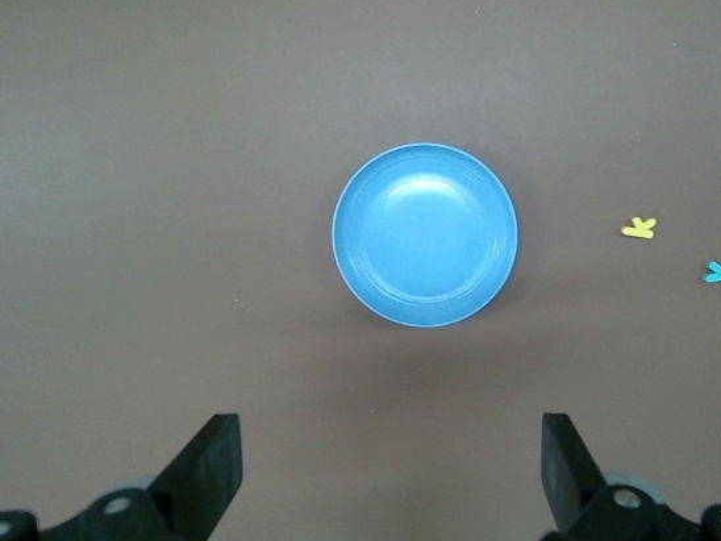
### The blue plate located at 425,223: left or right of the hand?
Right, judging by the image.

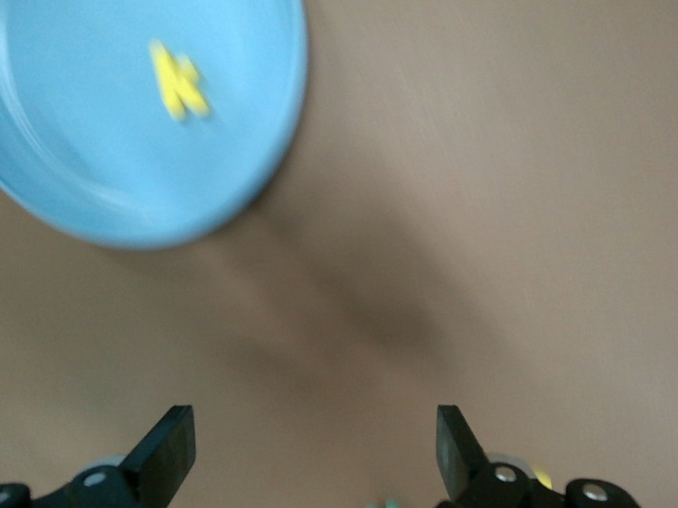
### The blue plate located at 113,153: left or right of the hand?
Left, judging by the image.

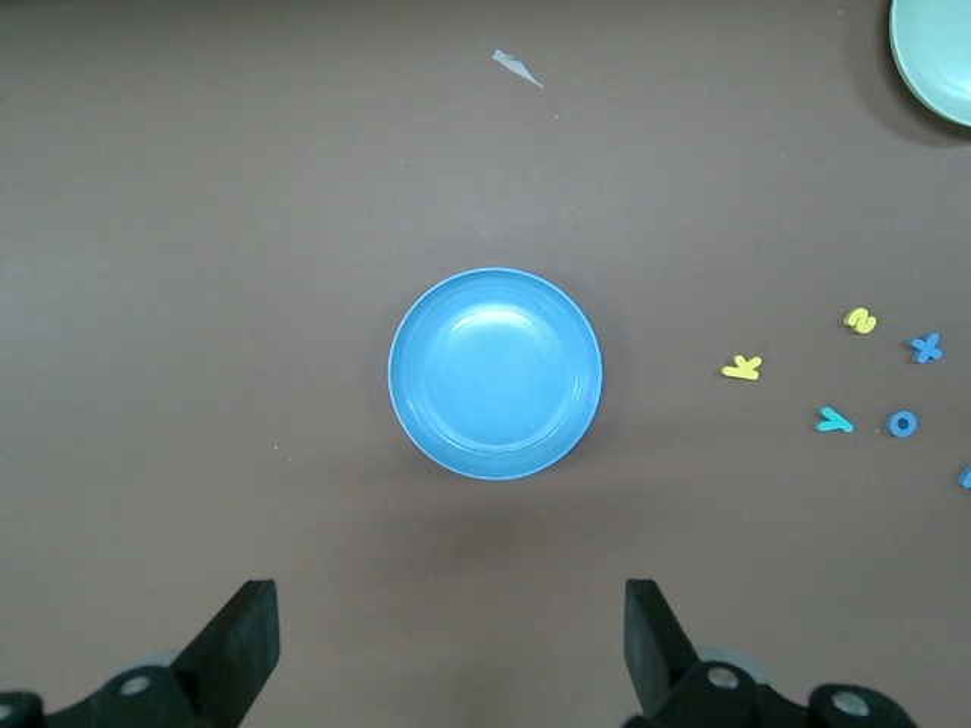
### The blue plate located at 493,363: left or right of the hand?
Right, judging by the image.

